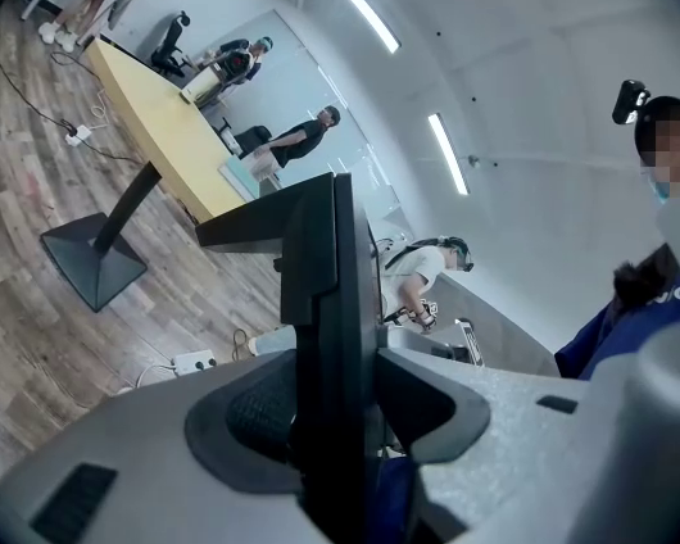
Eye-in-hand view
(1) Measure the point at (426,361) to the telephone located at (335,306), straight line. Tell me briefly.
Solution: I get 5.4cm.
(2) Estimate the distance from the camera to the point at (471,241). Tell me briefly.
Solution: Somewhere near 338.0cm.
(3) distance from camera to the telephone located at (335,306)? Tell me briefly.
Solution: Somewhere near 9.5cm.
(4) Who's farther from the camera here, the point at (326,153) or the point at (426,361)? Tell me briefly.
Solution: The point at (326,153) sits farther back.
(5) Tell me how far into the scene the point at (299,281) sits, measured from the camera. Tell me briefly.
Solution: Roughly 10.0cm.
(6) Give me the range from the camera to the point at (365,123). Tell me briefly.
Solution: That's 281.9cm.
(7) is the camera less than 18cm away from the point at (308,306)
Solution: Yes
